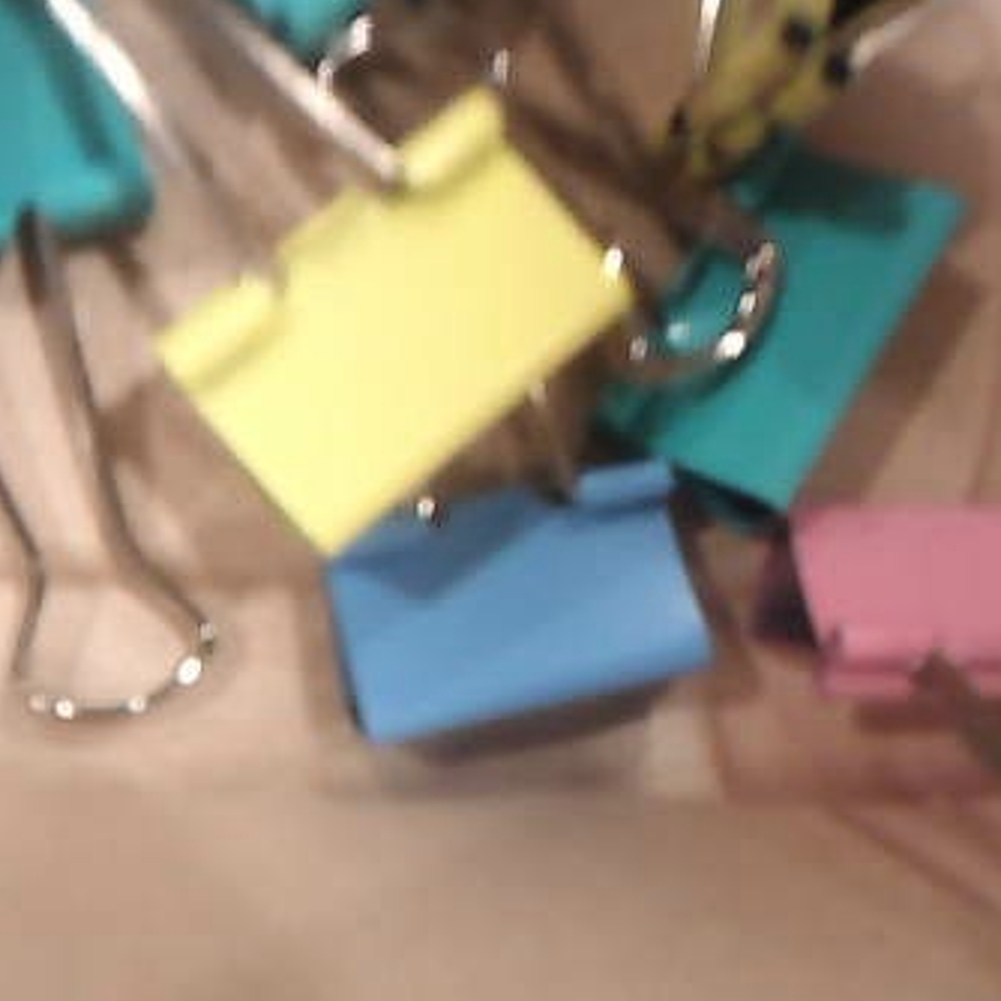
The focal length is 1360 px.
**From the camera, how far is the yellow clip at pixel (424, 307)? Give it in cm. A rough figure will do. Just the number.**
8

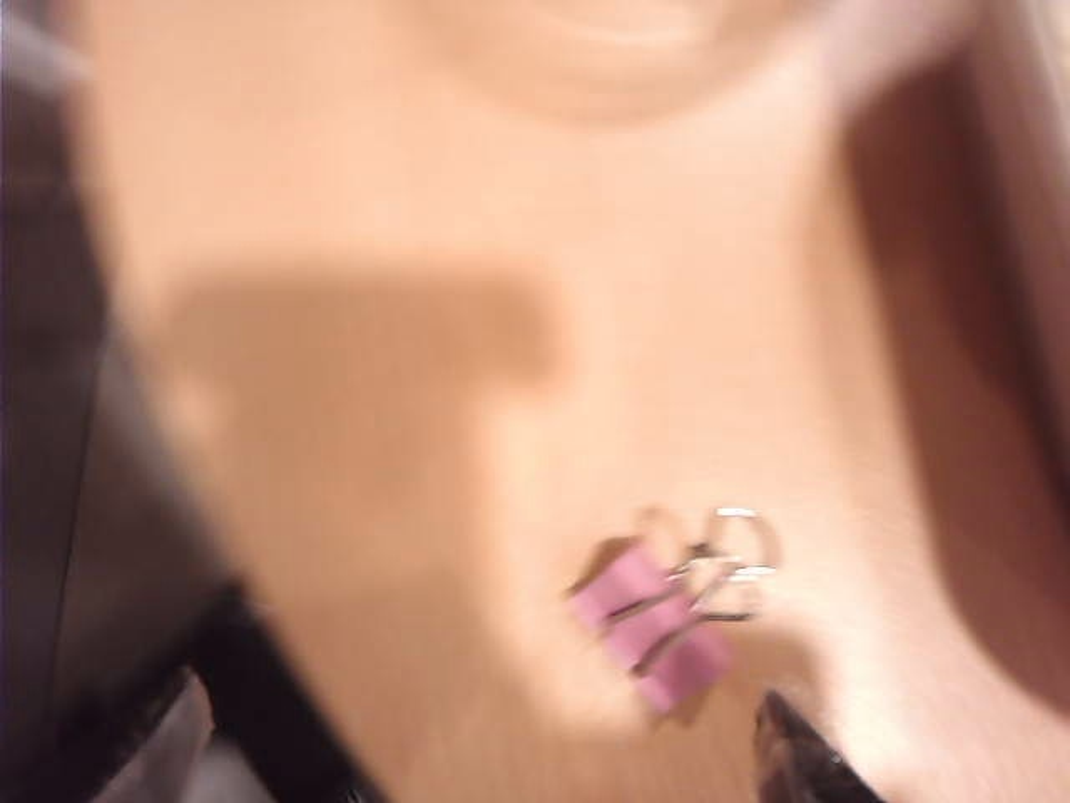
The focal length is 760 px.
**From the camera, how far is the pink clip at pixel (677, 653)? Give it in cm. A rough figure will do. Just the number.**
14

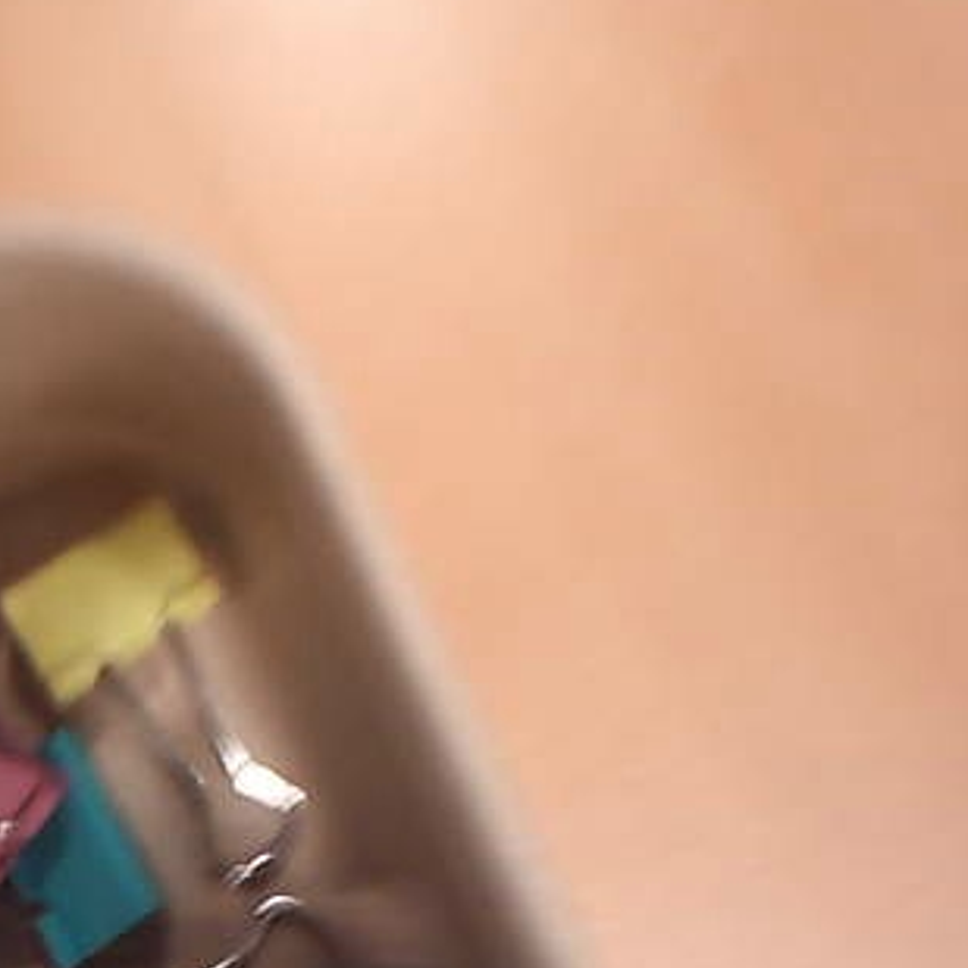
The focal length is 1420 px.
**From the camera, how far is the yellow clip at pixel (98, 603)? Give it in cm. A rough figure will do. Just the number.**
19

